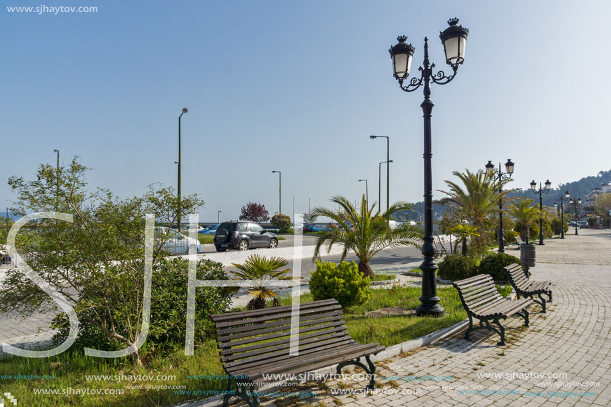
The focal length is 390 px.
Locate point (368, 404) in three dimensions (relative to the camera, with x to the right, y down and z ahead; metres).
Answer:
(0.62, 2.00, 3.88)

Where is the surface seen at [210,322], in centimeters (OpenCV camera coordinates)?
(-140, 176, 574)

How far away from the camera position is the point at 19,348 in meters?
5.49

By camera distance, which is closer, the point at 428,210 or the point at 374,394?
the point at 374,394

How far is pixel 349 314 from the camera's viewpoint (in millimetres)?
7566

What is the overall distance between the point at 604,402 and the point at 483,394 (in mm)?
1141

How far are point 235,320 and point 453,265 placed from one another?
33.2 feet

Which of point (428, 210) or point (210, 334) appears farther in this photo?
point (428, 210)

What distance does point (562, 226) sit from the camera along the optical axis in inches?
1581

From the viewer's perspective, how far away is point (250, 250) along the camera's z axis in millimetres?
20406

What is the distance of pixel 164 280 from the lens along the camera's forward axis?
5.39 meters

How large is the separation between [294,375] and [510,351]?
130 inches

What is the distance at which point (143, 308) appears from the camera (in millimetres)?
4988

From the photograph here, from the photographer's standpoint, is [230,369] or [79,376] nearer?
[230,369]

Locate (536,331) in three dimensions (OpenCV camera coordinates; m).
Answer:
(3.86, 2.14, 6.50)

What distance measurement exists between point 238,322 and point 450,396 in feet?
7.66

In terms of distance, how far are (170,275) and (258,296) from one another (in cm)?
187

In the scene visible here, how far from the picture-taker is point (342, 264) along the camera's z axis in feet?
25.1

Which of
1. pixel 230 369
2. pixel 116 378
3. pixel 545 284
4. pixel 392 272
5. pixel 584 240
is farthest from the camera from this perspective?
pixel 584 240

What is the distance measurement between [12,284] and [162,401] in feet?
7.24

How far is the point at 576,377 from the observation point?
4516 millimetres

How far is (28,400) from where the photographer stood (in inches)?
147

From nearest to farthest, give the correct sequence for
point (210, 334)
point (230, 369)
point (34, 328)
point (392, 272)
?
point (230, 369), point (210, 334), point (34, 328), point (392, 272)
